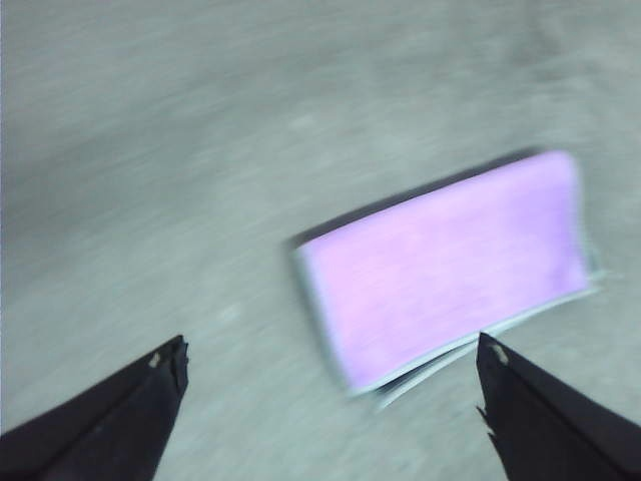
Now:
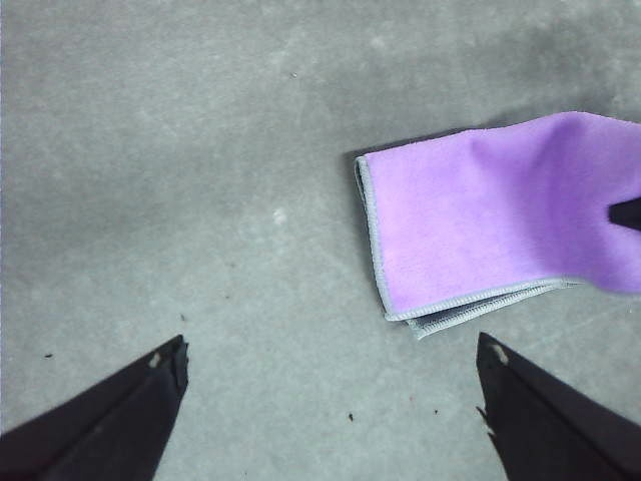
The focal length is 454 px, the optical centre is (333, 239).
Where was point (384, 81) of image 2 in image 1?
[315, 160]
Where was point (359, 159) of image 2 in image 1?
[301, 247]
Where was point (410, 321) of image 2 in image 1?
[371, 392]
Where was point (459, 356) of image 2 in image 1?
[420, 412]
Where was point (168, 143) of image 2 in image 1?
[108, 265]
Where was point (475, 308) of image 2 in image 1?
[429, 366]
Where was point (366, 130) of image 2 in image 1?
[303, 212]
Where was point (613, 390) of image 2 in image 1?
hidden
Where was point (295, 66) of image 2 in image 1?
[225, 162]
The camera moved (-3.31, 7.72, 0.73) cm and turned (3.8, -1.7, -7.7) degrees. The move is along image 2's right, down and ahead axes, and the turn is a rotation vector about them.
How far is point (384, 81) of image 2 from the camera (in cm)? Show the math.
Same point in image 1: (315, 160)
Lens distortion: small
Without the rotation = (315, 160) rotated by (-3.8, 1.7, 7.7) degrees = (337, 190)
Parallax in y = 190 - 81 = 109 px
Pixels from centre = 190 - 239 = -49 px
Depth = (focal length * move down - pixels from centre * move ahead) / parallax = (454 * 7.72 - (-49) * 0.73) / 109 = (3504.88 - (-35.77)) / 109 = 3540.65 / 109 = 32.5 cm
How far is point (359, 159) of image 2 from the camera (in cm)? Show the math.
Same point in image 1: (301, 247)
Lens distortion: small
Without the rotation = (301, 247) rotated by (-3.8, 1.7, 7.7) degrees = (312, 274)
Parallax in y = 274 - 159 = 115 px
Pixels from centre = 274 - 239 = 35 px
Depth = (focal length * move down - pixels from centre * move ahead) / parallax = (454 * 7.72 - 35 * 0.73) / 115 = (3504.88 - 25.55) / 115 = 3479.33 / 115 = 30.3 cm
